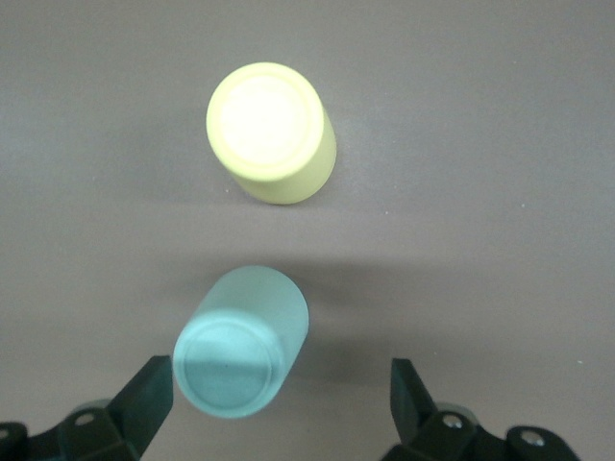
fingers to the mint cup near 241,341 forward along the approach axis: 1.2 cm
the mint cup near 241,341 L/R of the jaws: Left
